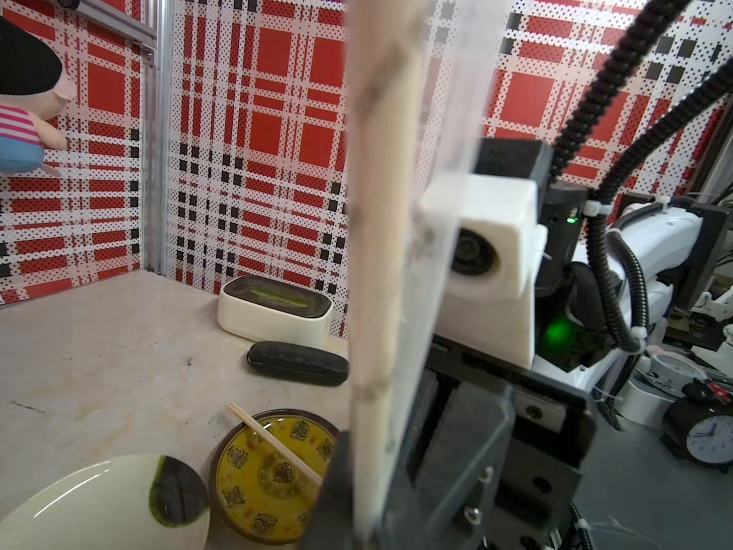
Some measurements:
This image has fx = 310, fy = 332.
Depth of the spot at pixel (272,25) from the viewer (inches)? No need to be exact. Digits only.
23

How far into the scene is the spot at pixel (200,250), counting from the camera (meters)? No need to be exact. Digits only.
0.73

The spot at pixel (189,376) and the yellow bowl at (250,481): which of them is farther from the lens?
spot at pixel (189,376)

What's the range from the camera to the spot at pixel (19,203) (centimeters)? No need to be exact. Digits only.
50

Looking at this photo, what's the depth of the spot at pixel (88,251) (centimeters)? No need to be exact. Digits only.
61

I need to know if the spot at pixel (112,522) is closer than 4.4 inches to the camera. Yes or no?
No.

